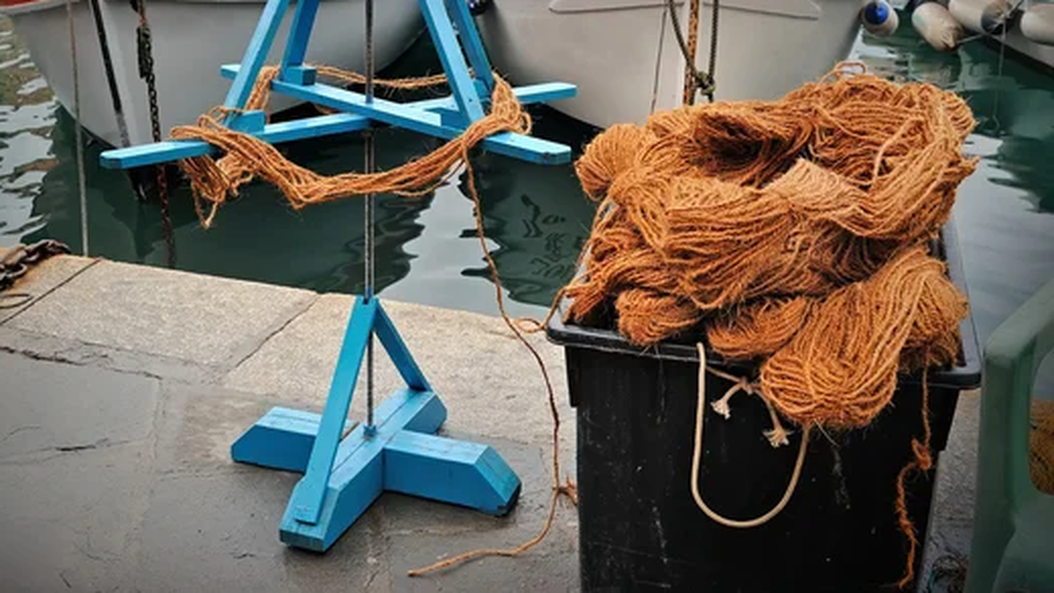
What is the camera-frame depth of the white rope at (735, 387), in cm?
241.8
